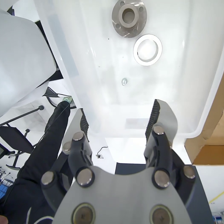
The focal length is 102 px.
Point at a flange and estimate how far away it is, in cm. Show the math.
Location: (140, 23)
Endpoints: (111, 19), (146, 19)
Size in pixels = 146 − 111 = 35 px
True size ≈ 5.6 cm
Depth = focal length × true size / size in pixels = 102 × 5.6 / 35 = 16.3 cm
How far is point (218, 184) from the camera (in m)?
2.044
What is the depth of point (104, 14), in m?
0.163
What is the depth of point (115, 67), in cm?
21.3
